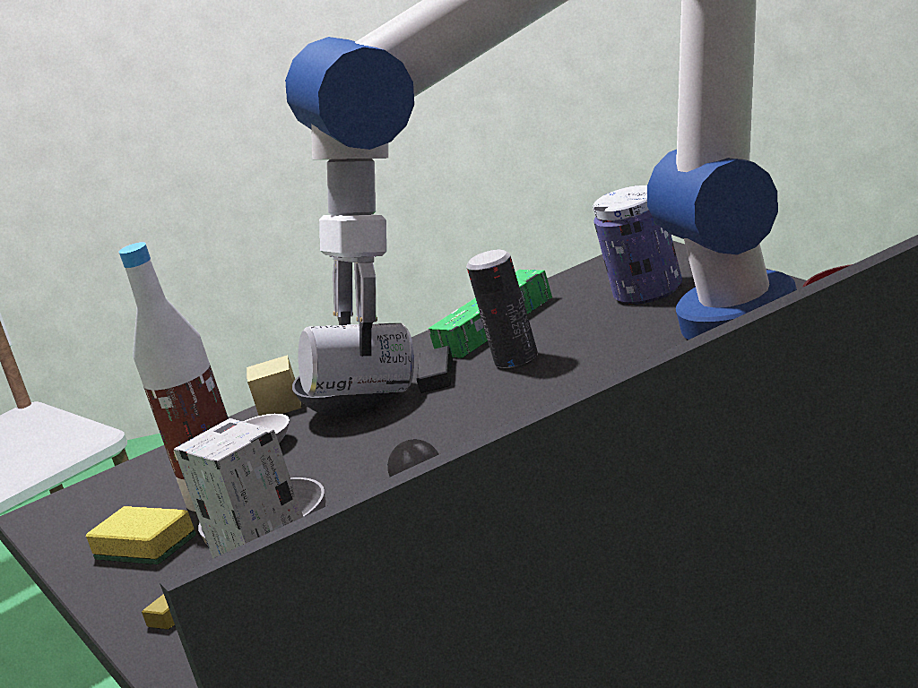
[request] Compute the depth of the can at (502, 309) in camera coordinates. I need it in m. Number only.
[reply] 2.36
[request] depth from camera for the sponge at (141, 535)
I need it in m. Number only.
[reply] 2.16
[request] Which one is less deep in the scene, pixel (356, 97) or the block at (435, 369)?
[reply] pixel (356, 97)
